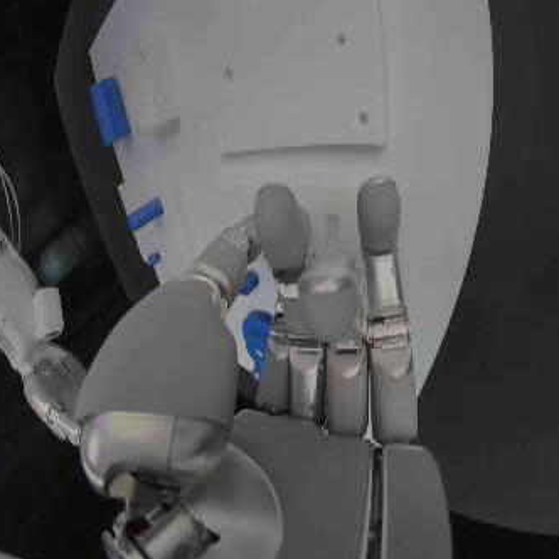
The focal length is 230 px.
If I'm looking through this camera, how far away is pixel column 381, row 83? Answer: 8.4 cm
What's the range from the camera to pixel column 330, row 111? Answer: 10.2 cm
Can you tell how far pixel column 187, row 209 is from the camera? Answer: 19.2 cm
